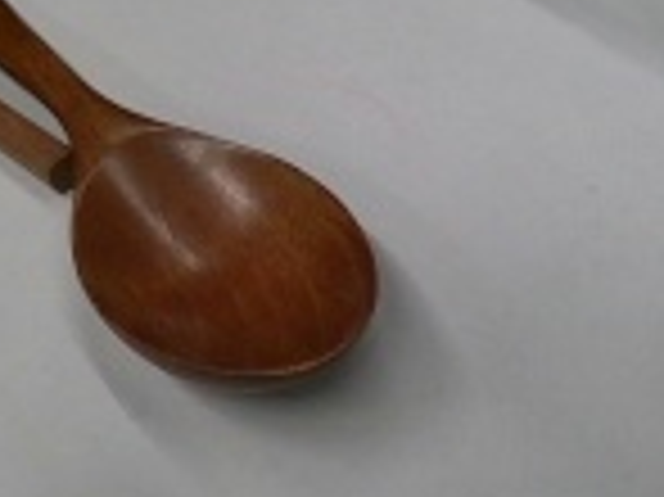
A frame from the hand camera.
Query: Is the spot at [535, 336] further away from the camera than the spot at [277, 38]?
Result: No
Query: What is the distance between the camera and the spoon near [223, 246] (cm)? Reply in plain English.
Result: It's about 15.0 cm away.
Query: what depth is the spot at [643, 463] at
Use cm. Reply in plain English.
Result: Around 13.9 cm.
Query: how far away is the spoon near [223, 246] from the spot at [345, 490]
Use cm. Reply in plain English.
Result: About 4.1 cm, straight-line.
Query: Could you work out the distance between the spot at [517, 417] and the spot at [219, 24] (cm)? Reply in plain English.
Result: That's roughly 11.2 cm.
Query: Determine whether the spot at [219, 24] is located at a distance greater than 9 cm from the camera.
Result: Yes
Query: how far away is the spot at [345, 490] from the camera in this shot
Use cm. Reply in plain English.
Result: Around 14.1 cm.
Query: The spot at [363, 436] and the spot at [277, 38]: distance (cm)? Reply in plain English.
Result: About 9.6 cm.
